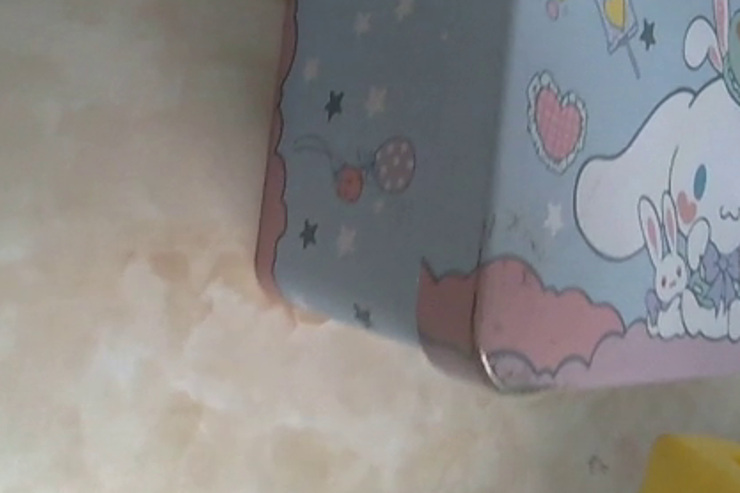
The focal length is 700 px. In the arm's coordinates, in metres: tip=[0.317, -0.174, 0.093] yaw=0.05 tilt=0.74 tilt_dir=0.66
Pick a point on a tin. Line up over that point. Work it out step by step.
Tin: pixel (533, 80)
Where the gripper would land: (84, 345)
Offset right in the image ~ 0.052 m
Offset up in the image ~ 0.055 m
Image right, in the arm's axes = (cos(yaw), sin(yaw)) = (cos(0.05), sin(0.05)) = (0.999, 0.050)
Image up, in the arm's axes = (-sin(yaw), cos(yaw)) = (-0.050, 0.999)
Move = offset right * image right + offset up * image up = 0.052 * (0.999, 0.050) + 0.055 * (-0.050, 0.999) = (0.049, 0.058) m
Goal = tip + move = (0.317, -0.174) + (0.049, 0.058) = (0.366, -0.116) m
Distance to move = sqrt(0.049**2 + 0.058**2) = 0.076 m
Lined up to begin with (within 0.02 m)? 0.076 >= 0.02, so no
